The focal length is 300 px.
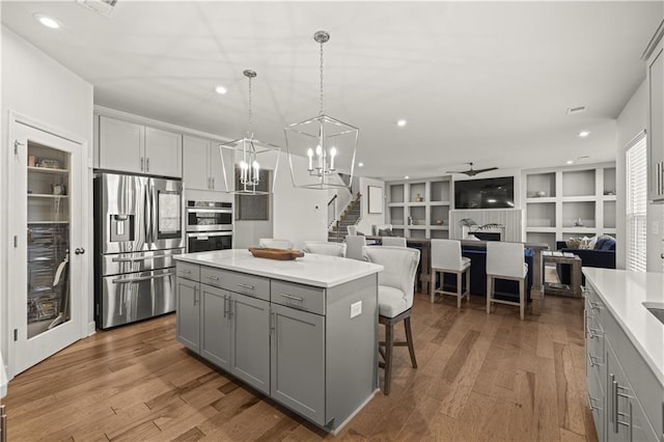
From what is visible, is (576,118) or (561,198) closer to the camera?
(576,118)

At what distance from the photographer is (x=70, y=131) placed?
117 inches

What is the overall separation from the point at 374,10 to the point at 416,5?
273 millimetres

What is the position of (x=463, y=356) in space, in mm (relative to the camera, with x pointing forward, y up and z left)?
(2869, -1290, -1251)

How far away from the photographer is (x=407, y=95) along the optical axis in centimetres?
339

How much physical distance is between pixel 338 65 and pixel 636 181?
11.4 feet

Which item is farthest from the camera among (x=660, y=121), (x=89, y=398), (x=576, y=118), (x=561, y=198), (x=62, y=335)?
(x=561, y=198)

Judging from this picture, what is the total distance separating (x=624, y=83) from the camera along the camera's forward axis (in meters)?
3.03

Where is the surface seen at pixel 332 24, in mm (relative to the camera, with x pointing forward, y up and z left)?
(2137, 1396, -4)

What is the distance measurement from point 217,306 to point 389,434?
1.54 m

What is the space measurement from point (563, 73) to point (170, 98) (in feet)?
13.4

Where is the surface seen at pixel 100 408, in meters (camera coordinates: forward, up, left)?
(2.08, -1.30, 1.61)

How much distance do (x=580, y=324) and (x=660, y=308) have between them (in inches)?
114

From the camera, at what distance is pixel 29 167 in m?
2.60

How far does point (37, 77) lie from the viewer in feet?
8.47

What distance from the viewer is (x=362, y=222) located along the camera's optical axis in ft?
32.0

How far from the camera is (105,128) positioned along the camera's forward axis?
11.6ft

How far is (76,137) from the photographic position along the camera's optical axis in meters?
3.05

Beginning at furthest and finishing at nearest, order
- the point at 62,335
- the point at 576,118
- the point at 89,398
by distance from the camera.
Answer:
the point at 576,118 → the point at 62,335 → the point at 89,398

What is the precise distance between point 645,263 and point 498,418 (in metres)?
2.39

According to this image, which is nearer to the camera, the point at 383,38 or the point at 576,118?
the point at 383,38

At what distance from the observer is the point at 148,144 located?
392 cm

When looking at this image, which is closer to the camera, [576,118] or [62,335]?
[62,335]
